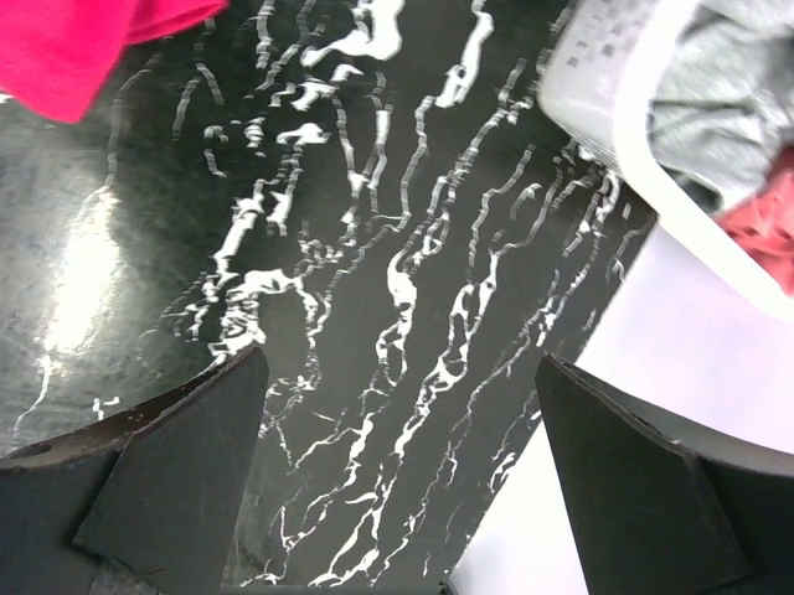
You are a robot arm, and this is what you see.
After mirroring the image left-to-right, is the hemmed red cloth at [759, 223] on the left or right side?

left

The hemmed red cloth at [759, 223] sits toward which compass direction, west or east, if this photo was taken with the camera level and looking north?

east

